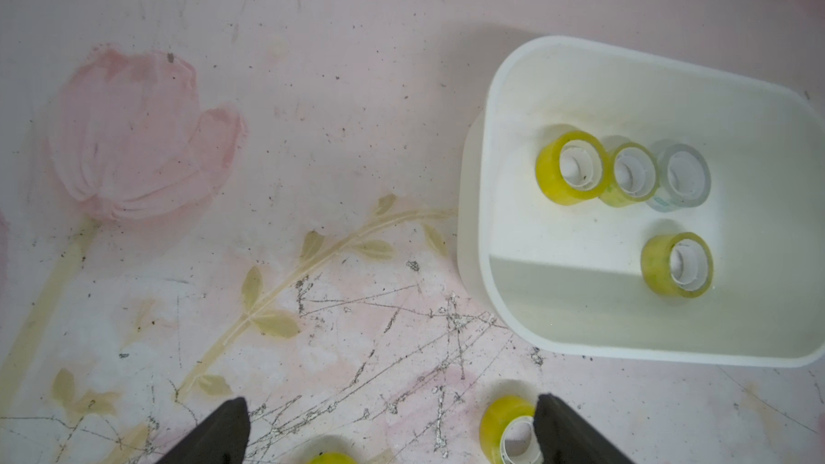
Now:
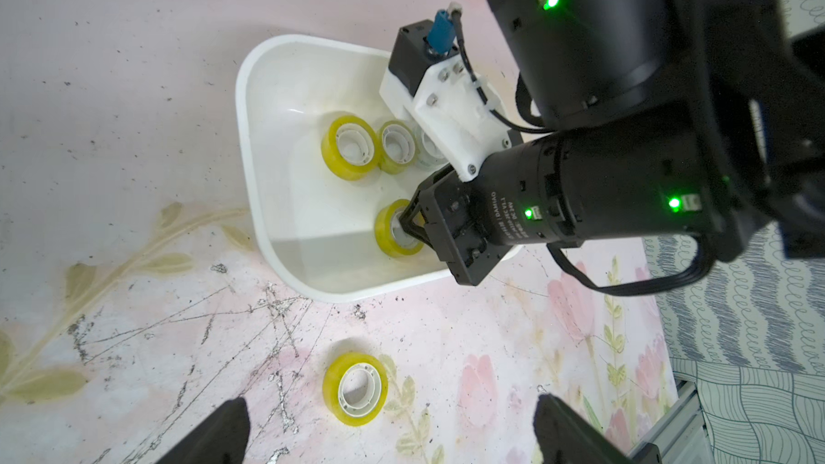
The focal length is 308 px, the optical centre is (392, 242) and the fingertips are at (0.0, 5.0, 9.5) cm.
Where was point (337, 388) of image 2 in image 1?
[501, 434]
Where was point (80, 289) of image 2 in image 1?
[310, 252]
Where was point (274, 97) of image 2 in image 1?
[505, 103]
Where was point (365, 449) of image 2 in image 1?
out of view
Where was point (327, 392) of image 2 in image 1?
[486, 431]
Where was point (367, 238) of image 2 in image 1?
[565, 276]
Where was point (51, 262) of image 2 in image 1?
[297, 225]
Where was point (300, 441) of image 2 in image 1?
out of view
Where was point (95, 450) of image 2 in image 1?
[292, 392]
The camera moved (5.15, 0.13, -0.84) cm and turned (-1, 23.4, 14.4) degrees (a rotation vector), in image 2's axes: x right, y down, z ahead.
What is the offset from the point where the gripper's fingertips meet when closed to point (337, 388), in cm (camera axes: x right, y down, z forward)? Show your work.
Same point in image 1: (501, 434)
Lens distortion: small
With the camera's turn undone = (501, 434) rotated by (1, -23.4, -14.4) degrees = (411, 396)
Disparity in x = 411 − 337 = 74 px
Pixels from centre = 411 − 392 = 19 px
Depth = (focal length × move right − pixels from centre × move ahead) / disparity = (308 × 5.15 − 19 × (-0.84)) / 74 = (1586.2 − (-15.96)) / 74 = 1602.16 / 74 = 21.7 cm
Right of the camera ≈ -3.8 cm
Down from the camera ≈ 9.7 cm
Offset = (right, down, depth) − fingertips = (-3.8, 9.7, 21.7) − (0.0, 5.0, 9.5) = (-3.8, 4.7, 12.2) cm
Between the fingers? no
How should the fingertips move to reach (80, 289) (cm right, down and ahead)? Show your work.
Same point in image 1: (310, 252)
Lens distortion: small
With the camera's turn undone = (310, 252) rotated by (1, -23.4, -14.4) degrees = (157, 291)
Disparity in x = 157 − 80 = 77 px
Pixels from centre = 157 − 392 = -235 px
Depth = (focal length × move right − pixels from centre × move ahead) / disparity = (308 × 5.15 − (-235) × (-0.84)) / 77 = (1586.2 − 197.4) / 77 = 1388.8 / 77 = 18.0 cm
Right of the camera ≈ -18.3 cm
Down from the camera ≈ 2.6 cm
Offset = (right, down, depth) − fingertips = (-18.3, 2.6, 18.0) − (0.0, 5.0, 9.5) = (-18.3, -2.4, 8.5) cm
Between the fingers? no
